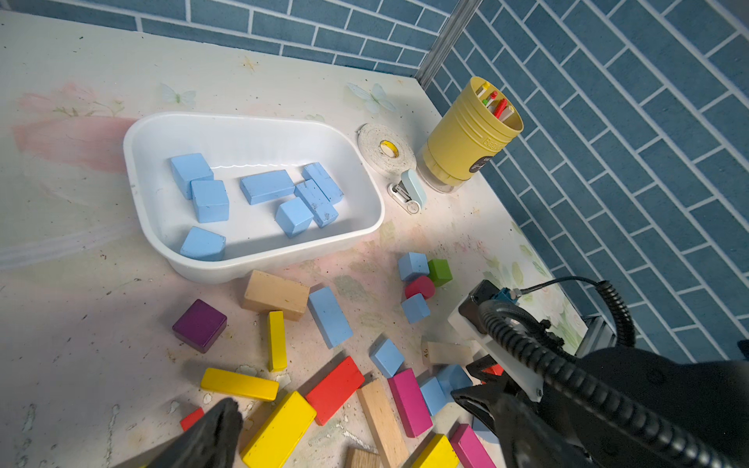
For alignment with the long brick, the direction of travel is left.
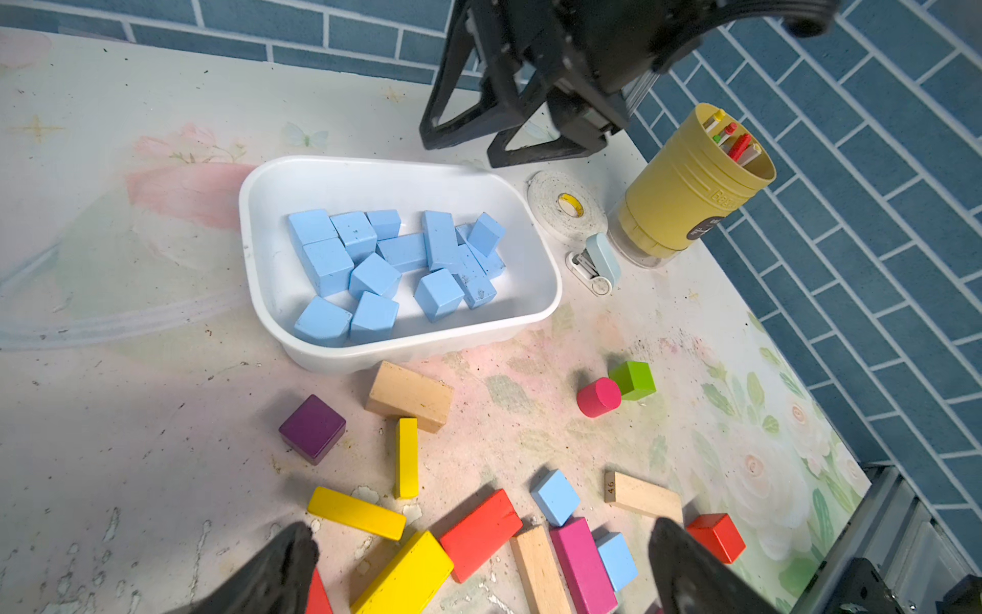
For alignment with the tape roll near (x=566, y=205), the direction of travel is right.
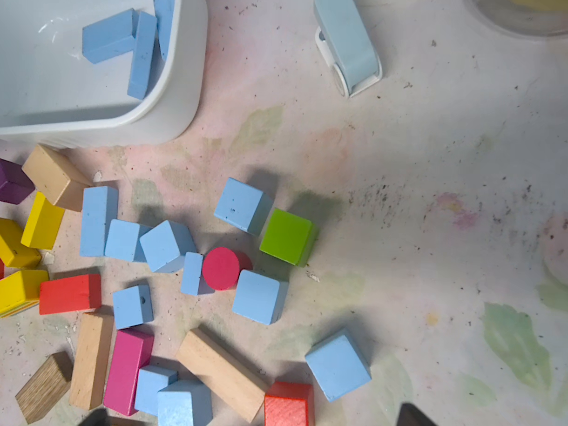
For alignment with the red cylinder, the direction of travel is left.
